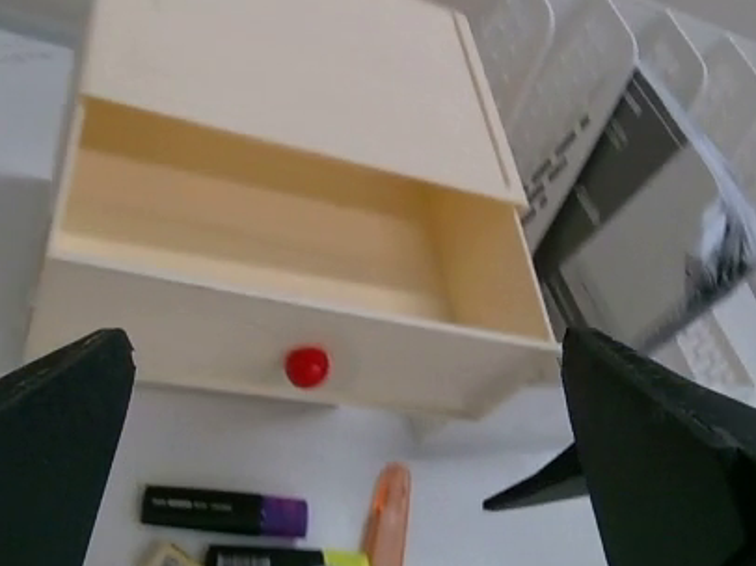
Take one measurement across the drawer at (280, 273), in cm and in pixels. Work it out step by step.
Physical size ≈ 23.4 cm
Endpoints: (54, 224), (549, 333)
Size in pixels = √((549 − 54)² + (333 − 224)²) = 507 px
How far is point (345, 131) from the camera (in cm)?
35.1
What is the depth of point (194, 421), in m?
0.489
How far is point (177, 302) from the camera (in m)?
0.274
